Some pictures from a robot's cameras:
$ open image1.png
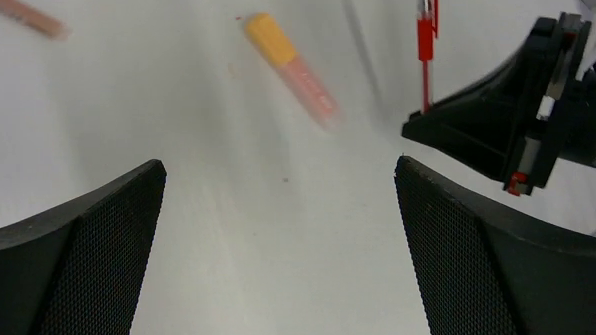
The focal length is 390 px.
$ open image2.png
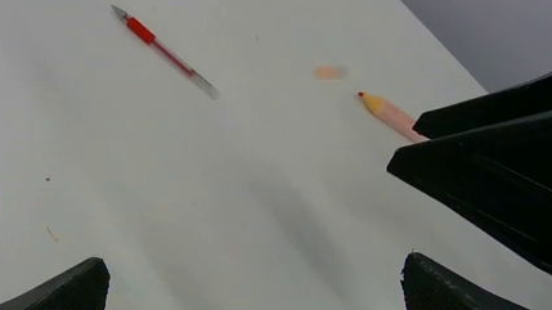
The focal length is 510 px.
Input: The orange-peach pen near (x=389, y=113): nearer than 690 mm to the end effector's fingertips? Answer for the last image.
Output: yes
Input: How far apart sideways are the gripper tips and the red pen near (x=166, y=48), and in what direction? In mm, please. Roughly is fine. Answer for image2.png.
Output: left by 84 mm
